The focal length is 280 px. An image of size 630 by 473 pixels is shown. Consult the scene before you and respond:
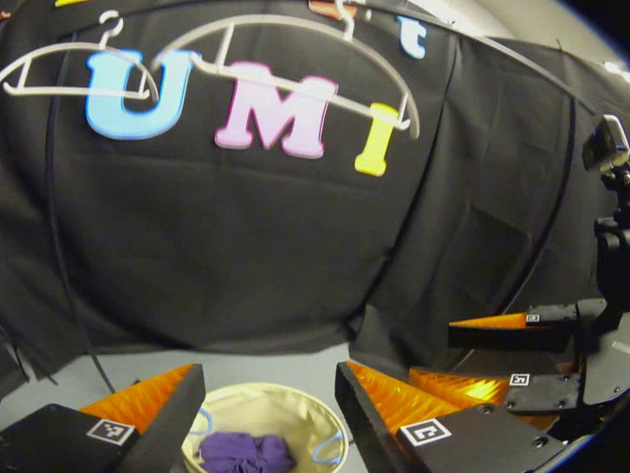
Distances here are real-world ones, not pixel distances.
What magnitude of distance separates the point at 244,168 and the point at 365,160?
1.393 feet

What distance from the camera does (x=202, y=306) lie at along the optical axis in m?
0.892

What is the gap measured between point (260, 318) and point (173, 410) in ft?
3.243

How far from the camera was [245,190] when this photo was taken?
0.799 m

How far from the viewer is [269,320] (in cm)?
104.3

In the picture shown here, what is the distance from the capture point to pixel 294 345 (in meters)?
1.096

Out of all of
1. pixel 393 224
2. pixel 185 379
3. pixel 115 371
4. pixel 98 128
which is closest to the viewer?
pixel 185 379

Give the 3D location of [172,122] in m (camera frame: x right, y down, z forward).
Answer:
(-0.367, -0.348, 0.606)

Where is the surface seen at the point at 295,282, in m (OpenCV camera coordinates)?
(-0.069, 0.194, 1.015)

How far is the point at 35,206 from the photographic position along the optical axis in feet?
1.633

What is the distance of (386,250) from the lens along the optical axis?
1127mm

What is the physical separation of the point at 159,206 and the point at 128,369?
26.38 inches

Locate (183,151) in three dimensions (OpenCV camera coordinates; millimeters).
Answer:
(-353, -269, 664)

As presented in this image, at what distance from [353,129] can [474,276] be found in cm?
73.5

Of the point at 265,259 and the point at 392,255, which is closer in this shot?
the point at 265,259

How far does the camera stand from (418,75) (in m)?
0.802

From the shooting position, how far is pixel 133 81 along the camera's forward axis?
506 millimetres

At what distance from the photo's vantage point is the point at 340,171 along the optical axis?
90.0 cm

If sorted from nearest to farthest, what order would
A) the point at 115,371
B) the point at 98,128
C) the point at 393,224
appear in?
the point at 98,128 < the point at 115,371 < the point at 393,224

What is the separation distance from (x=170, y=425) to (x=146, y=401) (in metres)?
0.020

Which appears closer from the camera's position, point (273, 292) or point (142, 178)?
point (142, 178)

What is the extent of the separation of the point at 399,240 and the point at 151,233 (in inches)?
37.91

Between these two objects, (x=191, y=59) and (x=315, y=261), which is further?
(x=315, y=261)
